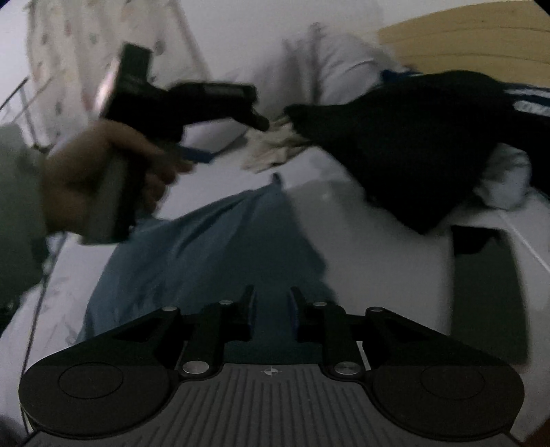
Calculate the distance from the surface at x=233, y=91 to the surface at x=408, y=236. Report lengths in m. Format: JSON
Answer: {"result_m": 0.221}
the surface at x=408, y=236 further than 0.1m from cam
Format: JSON
Answer: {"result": true}
Quick one: depth of the surface at x=398, y=227 (m)? Format: JSON
Answer: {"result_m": 0.257}
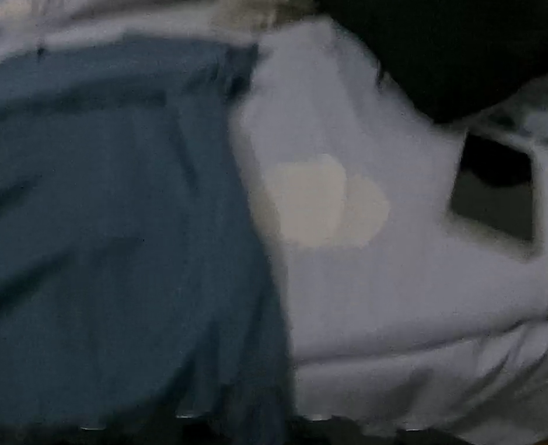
Calculate the distance from the surface at x=182, y=375 to the surface at x=206, y=400. Report lengths in m. Format: JSON
Answer: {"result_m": 0.018}
the surface at x=113, y=18 further than 0.4m from cam
Format: JSON
Answer: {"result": true}
Quick one: depth of the surface at x=316, y=245 (m)? Format: JSON
Answer: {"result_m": 0.290}
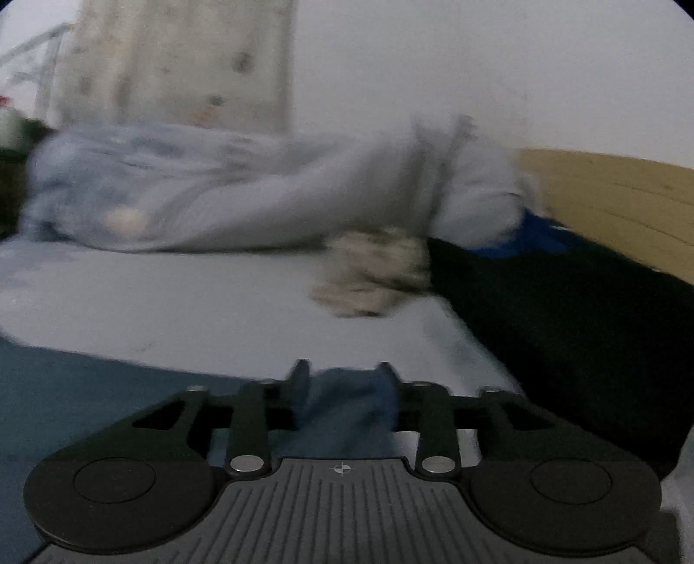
Calculate the distance from the surface at x=225, y=270 to the surface at x=111, y=261. Report lengths in m. Format: JSON
Answer: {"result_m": 0.243}
the surface at x=225, y=270 further than 0.2m from cam
Format: JSON
Answer: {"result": true}
Quick one: depth of the surface at x=145, y=319 (m)? Format: JSON
Answer: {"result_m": 0.334}
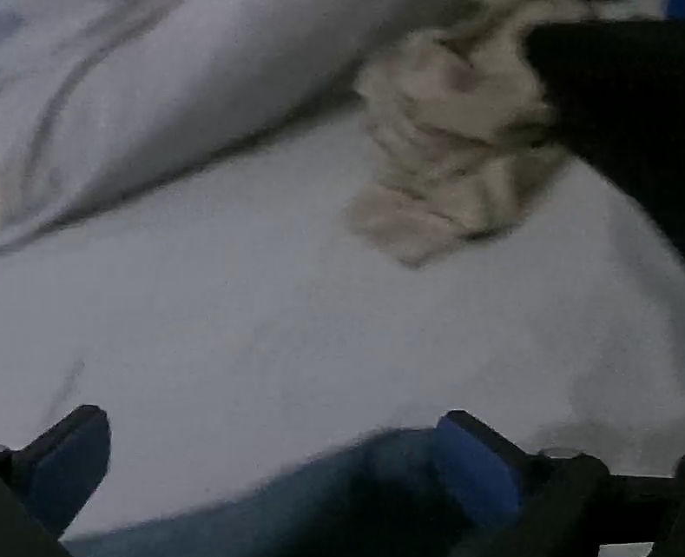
Calculate the distance from the surface at x=7, y=16 to the surface at x=36, y=170. Report lengths in m. Format: JSON
Answer: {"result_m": 0.313}
the surface at x=10, y=200 further than 1m from cam
Format: JSON
Answer: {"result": false}
Quick one: depth of the surface at x=661, y=248 (m)? Format: JSON
Answer: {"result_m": 0.290}
